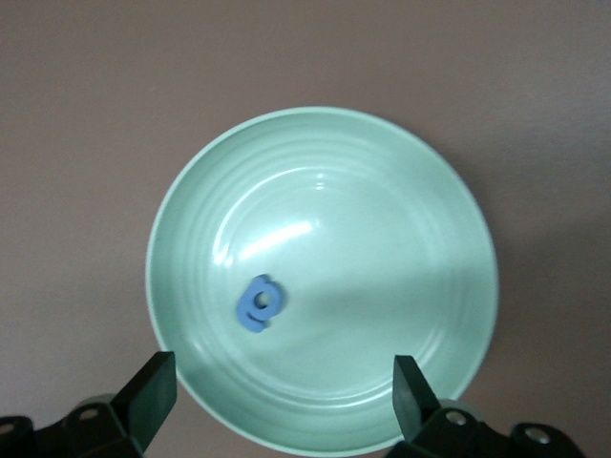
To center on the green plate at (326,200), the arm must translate right.
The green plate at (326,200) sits 224mm from the camera.
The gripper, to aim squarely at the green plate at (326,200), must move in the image up.
